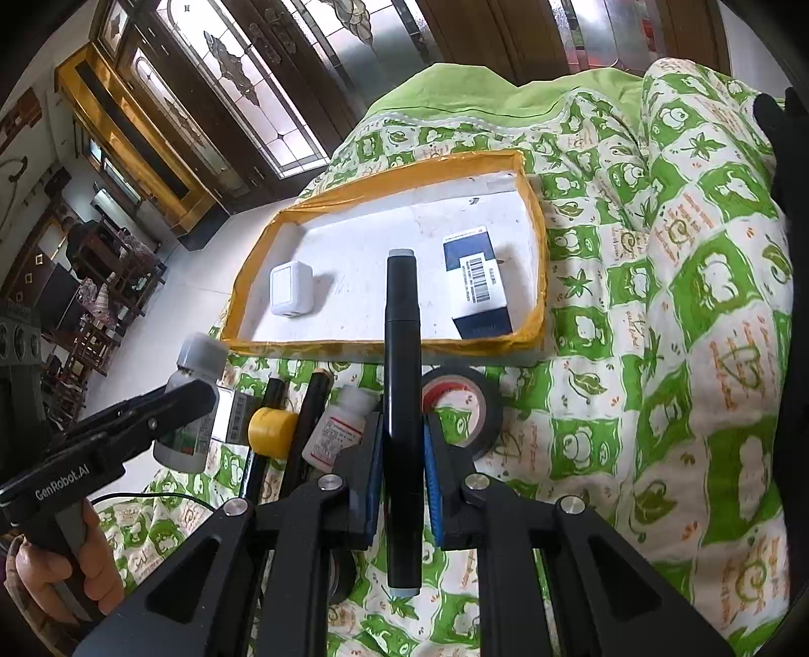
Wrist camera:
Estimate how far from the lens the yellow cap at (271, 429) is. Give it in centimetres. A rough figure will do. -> 21 cm.
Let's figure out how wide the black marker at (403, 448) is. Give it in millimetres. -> 14 mm.
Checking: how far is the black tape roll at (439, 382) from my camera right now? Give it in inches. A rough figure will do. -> 8 in.
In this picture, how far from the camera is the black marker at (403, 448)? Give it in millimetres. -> 109 mm.
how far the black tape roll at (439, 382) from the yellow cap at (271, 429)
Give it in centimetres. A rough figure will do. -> 13 cm.
